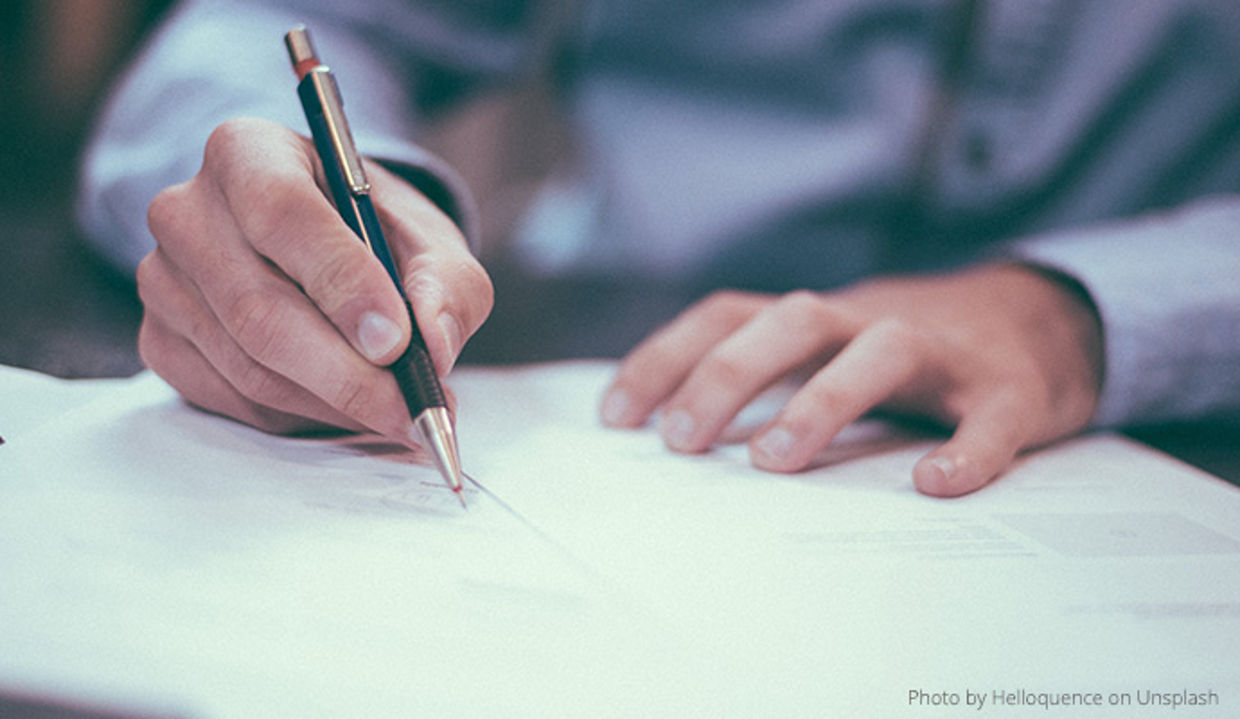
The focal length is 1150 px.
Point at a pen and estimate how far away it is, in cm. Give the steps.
Position in the image: (371, 232)
Edges: (295, 27), (464, 502)
Span in pixels = √((464 − 295)² + (502 − 27)²) = 504 px
True span ≈ 13.6 cm
Depth = focal length × true span ÷ span in pixels = 1150 × 13.6 ÷ 504 = 31.0 cm
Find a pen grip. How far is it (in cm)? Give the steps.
Position in the image: (417, 374)
Edges: (405, 301), (423, 410)
Span in pixels = √((423 − 405)² + (410 − 301)²) = 110 px
True span ≈ 2.8 cm
Depth = focal length × true span ÷ span in pixels = 1150 × 2.8 ÷ 110 = 29.3 cm
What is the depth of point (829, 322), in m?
0.375
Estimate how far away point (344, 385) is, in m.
0.294
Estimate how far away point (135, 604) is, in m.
0.239
